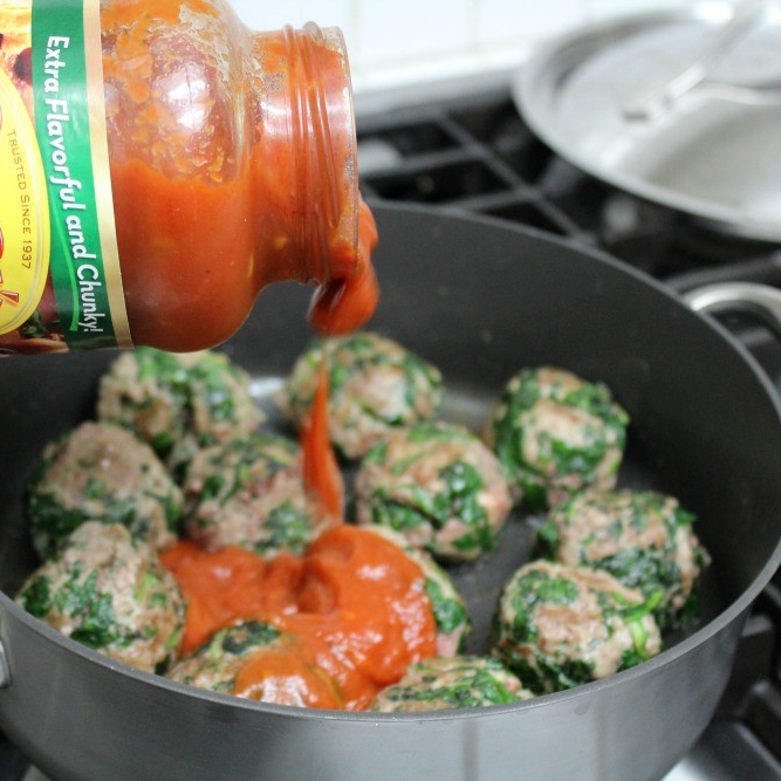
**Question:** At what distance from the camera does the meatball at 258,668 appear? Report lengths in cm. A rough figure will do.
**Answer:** 47 centimetres.

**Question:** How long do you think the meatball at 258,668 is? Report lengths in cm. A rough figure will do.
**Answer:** 4 centimetres.

